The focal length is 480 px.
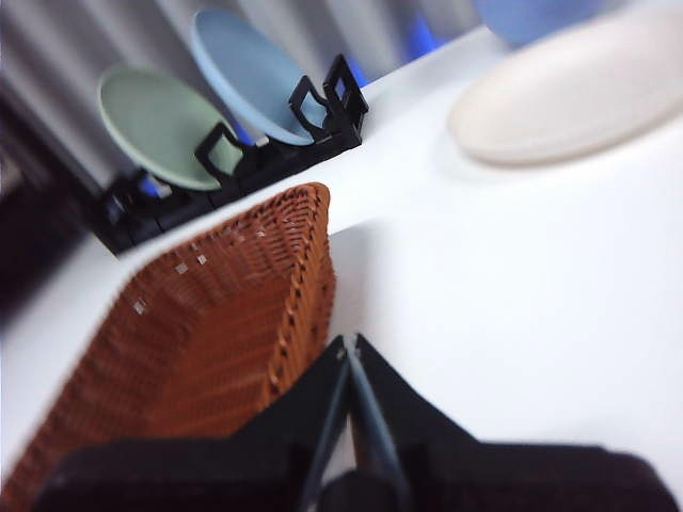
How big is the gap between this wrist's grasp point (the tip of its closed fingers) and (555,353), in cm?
14.6

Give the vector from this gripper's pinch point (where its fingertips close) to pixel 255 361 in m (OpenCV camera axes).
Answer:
(-0.066, 0.044, 0.210)

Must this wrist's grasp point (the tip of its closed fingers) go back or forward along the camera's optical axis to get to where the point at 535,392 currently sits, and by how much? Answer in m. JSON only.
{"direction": "forward", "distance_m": 0.097}

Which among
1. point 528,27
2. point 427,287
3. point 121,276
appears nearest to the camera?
point 427,287

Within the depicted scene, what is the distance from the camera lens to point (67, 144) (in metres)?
0.881

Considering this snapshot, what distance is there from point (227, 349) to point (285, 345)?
13.9 centimetres

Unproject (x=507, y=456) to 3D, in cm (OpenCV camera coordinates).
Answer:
(1.8, 2.3, 5.6)

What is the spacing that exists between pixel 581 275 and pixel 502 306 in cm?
4.4

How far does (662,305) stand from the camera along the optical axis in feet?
0.731

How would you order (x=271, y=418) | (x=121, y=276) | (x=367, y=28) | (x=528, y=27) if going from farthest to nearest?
1. (x=367, y=28)
2. (x=121, y=276)
3. (x=528, y=27)
4. (x=271, y=418)

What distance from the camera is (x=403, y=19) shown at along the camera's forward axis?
0.715 meters

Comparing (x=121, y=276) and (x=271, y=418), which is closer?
(x=271, y=418)

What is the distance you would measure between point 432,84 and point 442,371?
0.453 m

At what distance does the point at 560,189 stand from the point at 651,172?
5.2cm

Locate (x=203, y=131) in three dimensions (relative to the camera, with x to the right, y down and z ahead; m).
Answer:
(-0.214, -0.179, 0.703)

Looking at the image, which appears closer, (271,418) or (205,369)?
(271,418)

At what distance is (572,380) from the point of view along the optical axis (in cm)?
21.7

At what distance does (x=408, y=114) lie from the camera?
0.574m

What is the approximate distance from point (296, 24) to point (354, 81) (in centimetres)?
17.0

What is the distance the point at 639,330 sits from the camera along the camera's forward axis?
0.219 m

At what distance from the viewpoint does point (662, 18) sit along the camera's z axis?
38.4 cm

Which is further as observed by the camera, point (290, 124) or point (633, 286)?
point (290, 124)

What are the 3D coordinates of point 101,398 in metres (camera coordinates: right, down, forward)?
(-0.166, 0.097, 0.325)

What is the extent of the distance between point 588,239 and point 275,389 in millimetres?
193

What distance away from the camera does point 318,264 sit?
309 mm

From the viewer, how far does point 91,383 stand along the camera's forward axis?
32.5 cm

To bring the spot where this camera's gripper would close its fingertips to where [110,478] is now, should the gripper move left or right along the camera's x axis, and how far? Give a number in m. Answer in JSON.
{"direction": "left", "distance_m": 0.027}
